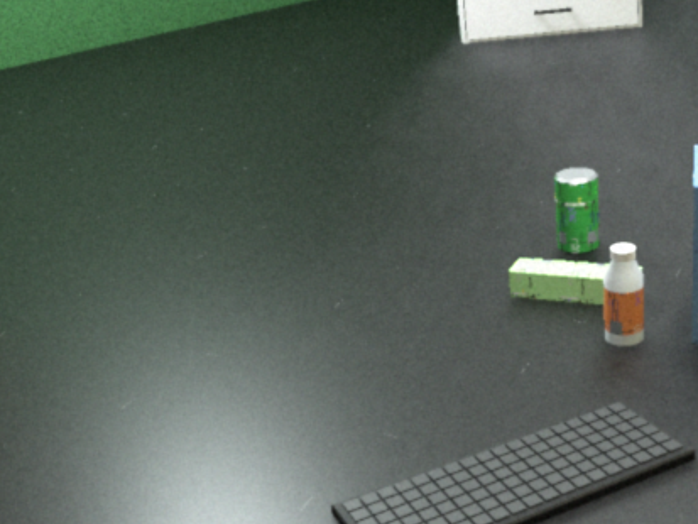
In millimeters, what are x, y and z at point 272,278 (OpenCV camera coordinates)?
(-119, 26, 1665)

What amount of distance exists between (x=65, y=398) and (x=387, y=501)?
1.736ft

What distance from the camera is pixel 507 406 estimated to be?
120.4 centimetres

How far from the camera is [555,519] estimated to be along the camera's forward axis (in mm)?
994

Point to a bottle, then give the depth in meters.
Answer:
(624,298), 1.280 meters

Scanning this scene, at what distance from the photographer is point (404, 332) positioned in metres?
1.424

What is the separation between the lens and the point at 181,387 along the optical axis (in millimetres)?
1356

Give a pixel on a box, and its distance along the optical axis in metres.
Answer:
(558, 281), 1.441 metres

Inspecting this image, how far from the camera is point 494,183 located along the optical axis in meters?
1.971

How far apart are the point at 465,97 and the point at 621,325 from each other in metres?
1.422

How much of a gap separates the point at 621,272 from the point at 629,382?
0.469ft

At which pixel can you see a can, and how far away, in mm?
(577,210), 1569 mm

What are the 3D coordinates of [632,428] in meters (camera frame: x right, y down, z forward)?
(0.305, 0.179, 1.094)

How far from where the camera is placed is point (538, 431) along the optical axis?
1.113 metres

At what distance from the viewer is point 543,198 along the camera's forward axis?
1.859m

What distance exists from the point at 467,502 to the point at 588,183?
0.695m

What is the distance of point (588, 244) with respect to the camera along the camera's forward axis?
1591mm
